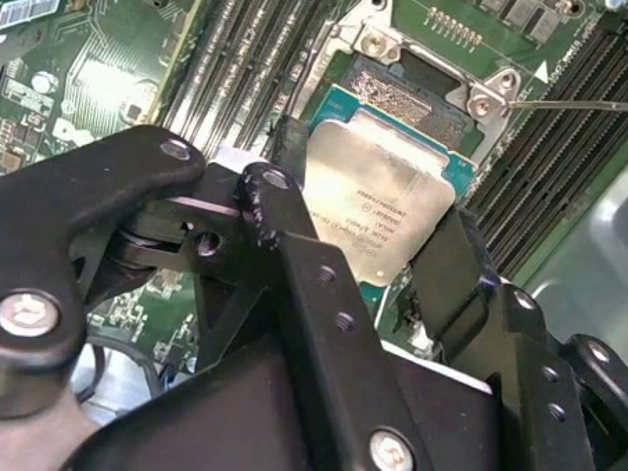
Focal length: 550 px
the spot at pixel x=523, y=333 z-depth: 10.6 centimeters.
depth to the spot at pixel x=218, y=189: 10.9 centimeters.
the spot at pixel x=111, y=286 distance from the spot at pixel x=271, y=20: 12.7 centimeters.
